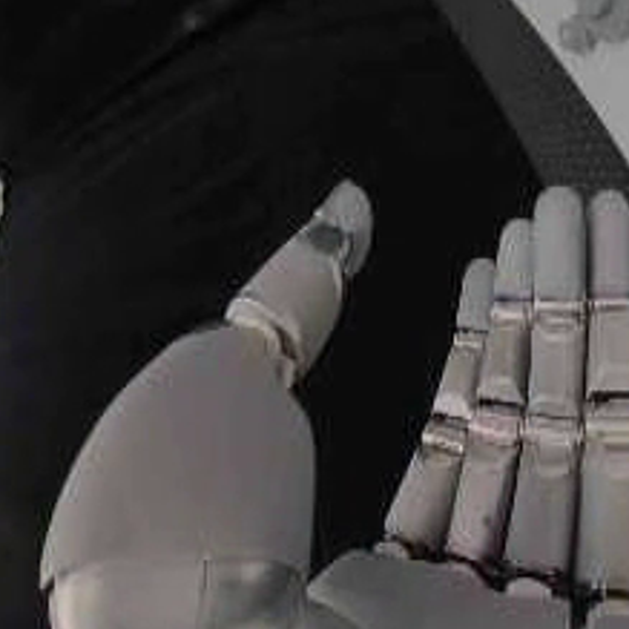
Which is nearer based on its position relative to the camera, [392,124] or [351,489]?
[351,489]

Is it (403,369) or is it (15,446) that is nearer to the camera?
(403,369)

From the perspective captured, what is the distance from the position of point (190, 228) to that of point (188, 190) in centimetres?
9.0

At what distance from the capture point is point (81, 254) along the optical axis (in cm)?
92.2

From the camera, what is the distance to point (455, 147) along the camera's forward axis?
0.78 metres

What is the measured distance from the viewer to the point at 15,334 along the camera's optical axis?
0.91 metres

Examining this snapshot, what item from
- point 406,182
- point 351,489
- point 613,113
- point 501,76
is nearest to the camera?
point 613,113

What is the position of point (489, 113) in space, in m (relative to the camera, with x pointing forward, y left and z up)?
(0.777, -0.380, 0.363)

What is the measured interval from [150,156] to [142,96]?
0.763 ft

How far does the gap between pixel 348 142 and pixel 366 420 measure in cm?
49.4

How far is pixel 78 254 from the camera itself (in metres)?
0.93

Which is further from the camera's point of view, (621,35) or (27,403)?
(27,403)

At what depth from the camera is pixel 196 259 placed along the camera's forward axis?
2.702 ft

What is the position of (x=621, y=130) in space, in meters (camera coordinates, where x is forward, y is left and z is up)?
(0.175, -0.176, 0.089)

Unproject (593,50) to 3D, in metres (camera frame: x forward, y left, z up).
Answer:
(0.173, -0.158, 0.127)

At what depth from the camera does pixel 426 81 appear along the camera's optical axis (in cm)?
85.3

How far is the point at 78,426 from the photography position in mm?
764

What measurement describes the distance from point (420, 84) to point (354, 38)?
0.741 feet

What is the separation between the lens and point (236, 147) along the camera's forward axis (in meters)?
0.90

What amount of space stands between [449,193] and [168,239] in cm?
61.4

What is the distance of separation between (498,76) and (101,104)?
1211 millimetres

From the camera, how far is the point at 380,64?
35.29 inches

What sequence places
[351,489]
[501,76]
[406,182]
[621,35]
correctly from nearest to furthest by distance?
[621,35], [501,76], [351,489], [406,182]
